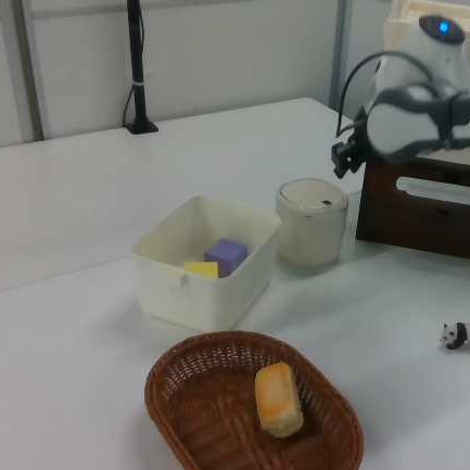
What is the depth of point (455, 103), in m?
0.79
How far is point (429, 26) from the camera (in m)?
0.90
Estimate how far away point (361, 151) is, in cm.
111.0
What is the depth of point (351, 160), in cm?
113.4
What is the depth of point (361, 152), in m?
1.11
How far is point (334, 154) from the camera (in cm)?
110.9
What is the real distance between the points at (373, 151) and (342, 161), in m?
0.07
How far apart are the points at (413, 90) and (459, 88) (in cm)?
7.4
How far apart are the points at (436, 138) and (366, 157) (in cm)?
34.7
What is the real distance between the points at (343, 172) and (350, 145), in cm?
8.5
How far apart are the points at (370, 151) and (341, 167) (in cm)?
6.0
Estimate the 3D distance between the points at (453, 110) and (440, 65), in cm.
14.1
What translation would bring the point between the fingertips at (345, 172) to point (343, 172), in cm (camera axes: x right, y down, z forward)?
-0.5, 0.4, -3.2
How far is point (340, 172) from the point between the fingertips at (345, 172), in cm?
3.8
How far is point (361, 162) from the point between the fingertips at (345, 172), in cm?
3.9
